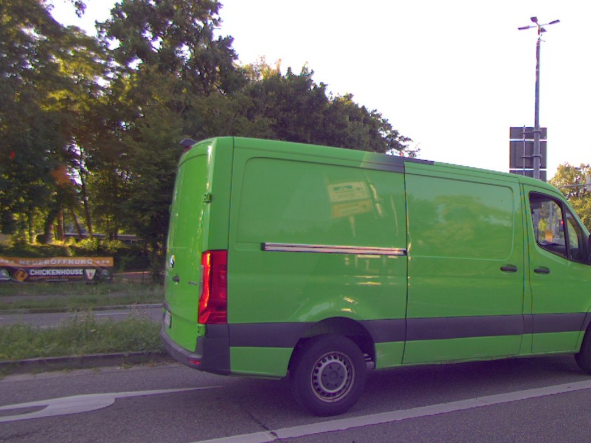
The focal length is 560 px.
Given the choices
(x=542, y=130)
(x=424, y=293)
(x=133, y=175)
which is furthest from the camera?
(x=542, y=130)

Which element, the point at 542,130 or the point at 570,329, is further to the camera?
the point at 542,130

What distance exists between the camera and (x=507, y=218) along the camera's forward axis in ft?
19.0

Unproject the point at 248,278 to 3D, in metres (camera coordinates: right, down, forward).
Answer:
(-0.37, 0.45, 4.66)

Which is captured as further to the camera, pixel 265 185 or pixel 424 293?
pixel 424 293

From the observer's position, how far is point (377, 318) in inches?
199

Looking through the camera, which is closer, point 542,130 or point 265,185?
point 265,185

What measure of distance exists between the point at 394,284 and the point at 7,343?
4760mm

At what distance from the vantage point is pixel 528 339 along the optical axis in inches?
229

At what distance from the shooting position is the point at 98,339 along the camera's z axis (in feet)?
24.2

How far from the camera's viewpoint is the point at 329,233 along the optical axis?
16.3ft

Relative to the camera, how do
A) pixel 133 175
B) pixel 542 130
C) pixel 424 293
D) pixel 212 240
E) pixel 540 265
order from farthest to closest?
pixel 542 130 → pixel 133 175 → pixel 540 265 → pixel 424 293 → pixel 212 240

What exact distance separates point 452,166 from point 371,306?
5.47 feet

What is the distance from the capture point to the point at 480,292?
18.1 ft

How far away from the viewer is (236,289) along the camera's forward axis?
4639 millimetres

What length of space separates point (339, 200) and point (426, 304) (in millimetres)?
1317

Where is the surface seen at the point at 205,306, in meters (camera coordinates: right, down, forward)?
(-0.70, 0.65, 4.60)

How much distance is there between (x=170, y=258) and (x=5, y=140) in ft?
63.6

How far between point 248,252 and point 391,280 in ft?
4.49

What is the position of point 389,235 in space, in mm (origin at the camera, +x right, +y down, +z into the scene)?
(886, 121, 5181)

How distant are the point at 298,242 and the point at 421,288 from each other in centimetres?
132

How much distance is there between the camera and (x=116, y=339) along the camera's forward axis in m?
7.38

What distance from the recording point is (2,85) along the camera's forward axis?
68.0 feet
